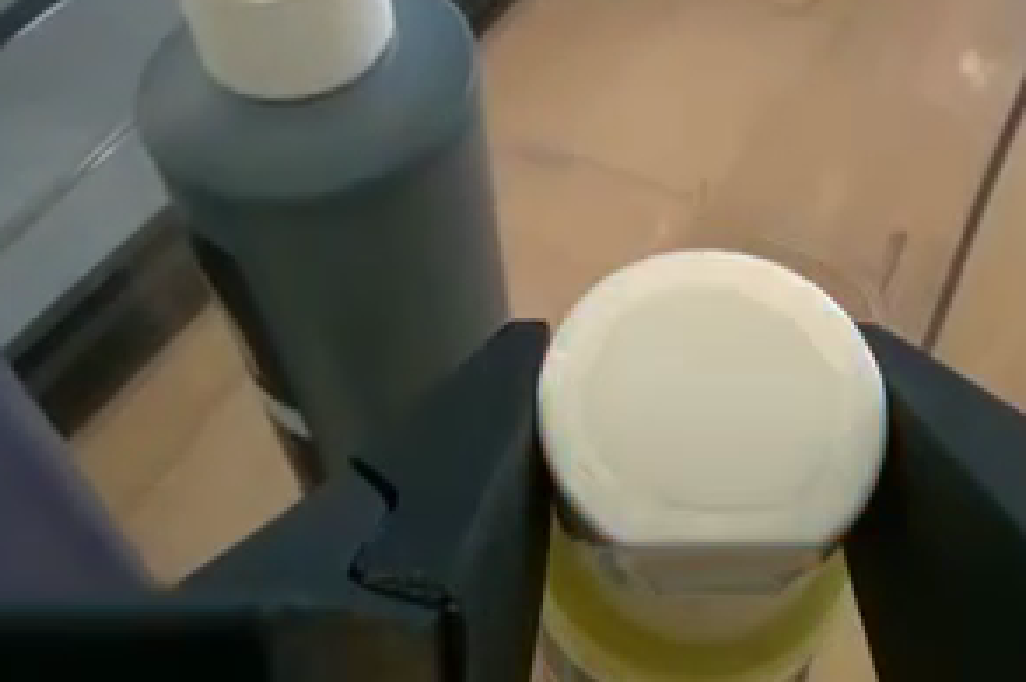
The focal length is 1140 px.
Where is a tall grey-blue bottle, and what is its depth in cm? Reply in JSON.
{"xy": [309, 117], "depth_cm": 15.2}
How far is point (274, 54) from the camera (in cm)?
14.5
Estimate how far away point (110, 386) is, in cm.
28.7
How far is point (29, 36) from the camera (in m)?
1.673
